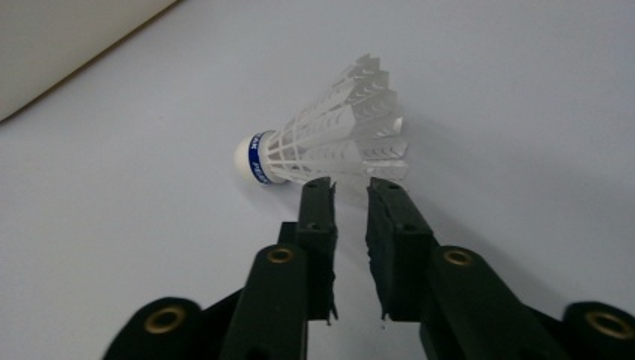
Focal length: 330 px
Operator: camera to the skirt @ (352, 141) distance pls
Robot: 3.4 in
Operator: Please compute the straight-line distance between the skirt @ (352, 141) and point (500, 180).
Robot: 3.4 in
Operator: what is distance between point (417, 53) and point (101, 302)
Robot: 8.4 in
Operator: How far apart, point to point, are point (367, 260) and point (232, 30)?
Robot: 8.1 in
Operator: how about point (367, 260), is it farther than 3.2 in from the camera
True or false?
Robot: true
